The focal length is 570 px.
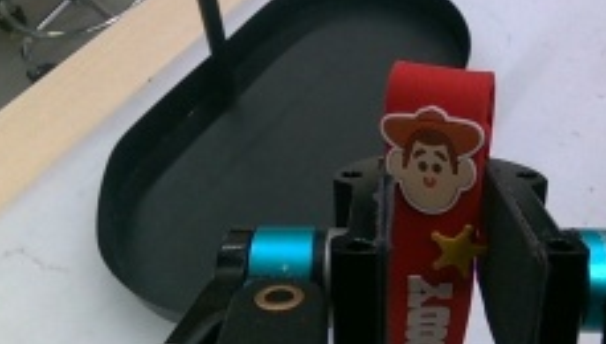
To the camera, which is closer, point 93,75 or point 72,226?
point 72,226

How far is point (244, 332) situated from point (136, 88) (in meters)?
0.416

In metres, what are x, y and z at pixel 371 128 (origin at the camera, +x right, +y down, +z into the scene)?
(0.049, -0.031, 0.400)

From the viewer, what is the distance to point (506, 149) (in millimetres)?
385

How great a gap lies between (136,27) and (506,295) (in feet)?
1.536

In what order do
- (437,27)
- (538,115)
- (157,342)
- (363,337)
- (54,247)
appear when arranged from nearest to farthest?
(363,337)
(157,342)
(54,247)
(538,115)
(437,27)

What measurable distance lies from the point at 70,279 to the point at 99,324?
0.036 m

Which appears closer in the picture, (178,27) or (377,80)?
(377,80)

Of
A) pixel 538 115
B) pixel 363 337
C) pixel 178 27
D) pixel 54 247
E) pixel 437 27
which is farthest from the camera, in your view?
pixel 178 27

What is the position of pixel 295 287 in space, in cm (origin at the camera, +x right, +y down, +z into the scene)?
(-0.1, 1.5, 7.5)

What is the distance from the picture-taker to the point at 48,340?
0.334m

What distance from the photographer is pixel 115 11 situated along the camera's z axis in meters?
1.344

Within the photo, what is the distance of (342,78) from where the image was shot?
0.429 metres

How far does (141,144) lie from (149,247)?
0.222 ft

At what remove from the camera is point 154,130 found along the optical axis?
386mm

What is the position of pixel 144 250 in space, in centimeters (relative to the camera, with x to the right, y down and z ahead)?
(-9.3, 4.7, 35.6)

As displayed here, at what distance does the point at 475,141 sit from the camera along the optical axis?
0.084 m

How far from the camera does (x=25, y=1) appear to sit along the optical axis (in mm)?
1429

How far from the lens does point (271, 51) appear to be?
44.6 cm

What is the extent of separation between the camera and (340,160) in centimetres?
38.7

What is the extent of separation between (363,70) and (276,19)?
3.06 inches

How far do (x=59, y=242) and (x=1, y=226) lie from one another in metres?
0.040

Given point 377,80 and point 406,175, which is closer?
point 406,175
